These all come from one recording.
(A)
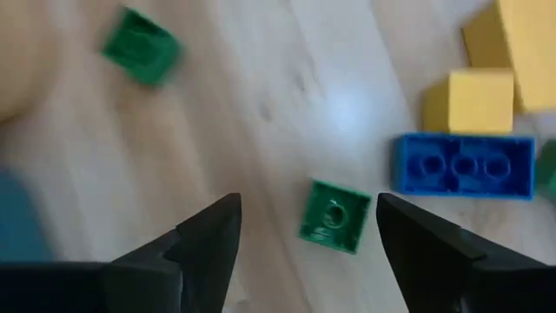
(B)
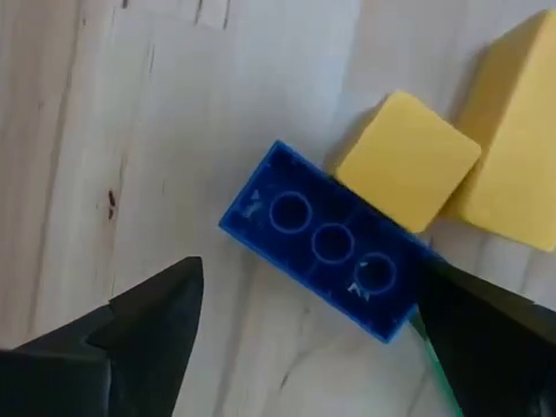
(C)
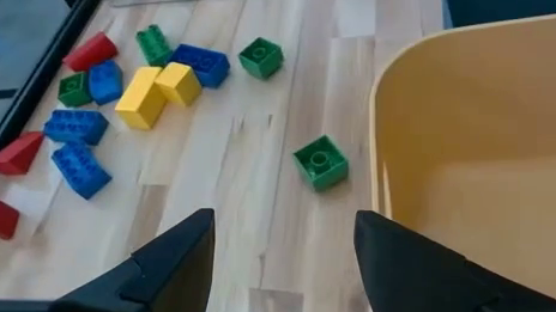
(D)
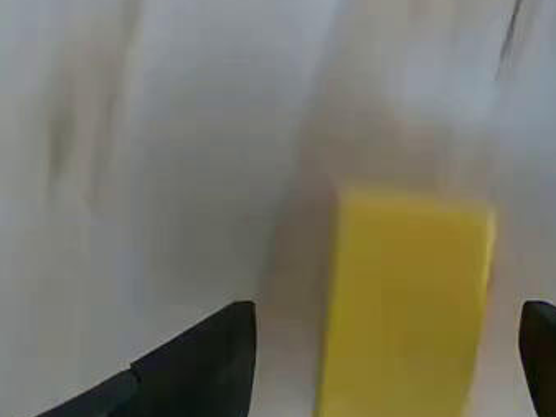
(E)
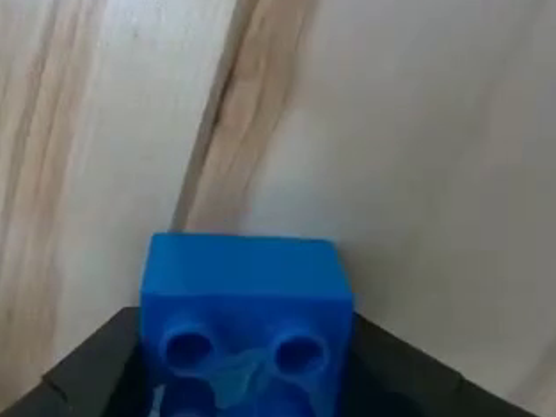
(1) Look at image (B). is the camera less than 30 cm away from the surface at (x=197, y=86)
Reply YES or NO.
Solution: YES
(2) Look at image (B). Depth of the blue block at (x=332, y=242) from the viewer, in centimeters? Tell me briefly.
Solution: Around 11.4 cm.
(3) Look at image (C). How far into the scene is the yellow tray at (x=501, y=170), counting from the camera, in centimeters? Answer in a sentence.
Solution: It's 27.9 cm away.
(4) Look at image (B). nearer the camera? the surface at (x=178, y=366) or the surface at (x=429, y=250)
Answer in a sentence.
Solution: Pretty sure it's the surface at (x=178, y=366).
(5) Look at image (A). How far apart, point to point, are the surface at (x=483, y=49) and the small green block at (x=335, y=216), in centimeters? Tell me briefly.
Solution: Roughly 11.8 cm.
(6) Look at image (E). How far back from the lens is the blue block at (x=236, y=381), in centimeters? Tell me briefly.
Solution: Roughly 8.9 cm from the viewpoint.
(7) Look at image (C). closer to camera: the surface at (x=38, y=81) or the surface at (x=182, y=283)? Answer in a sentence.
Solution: The surface at (x=182, y=283) is closer.
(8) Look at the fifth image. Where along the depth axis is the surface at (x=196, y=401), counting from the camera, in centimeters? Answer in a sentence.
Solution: That's 8.8 cm.
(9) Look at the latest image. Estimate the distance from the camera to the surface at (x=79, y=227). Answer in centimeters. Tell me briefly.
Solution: 9.8 cm from the camera.
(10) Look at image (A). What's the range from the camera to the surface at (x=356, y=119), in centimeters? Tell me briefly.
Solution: Maybe 16.3 cm.
